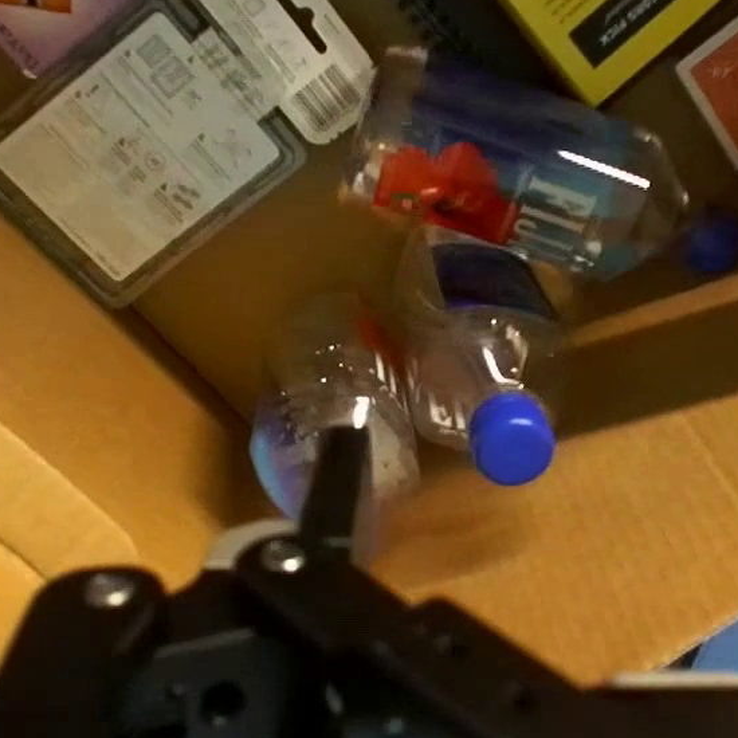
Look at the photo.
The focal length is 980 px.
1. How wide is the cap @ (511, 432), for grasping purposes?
3.0 centimeters.
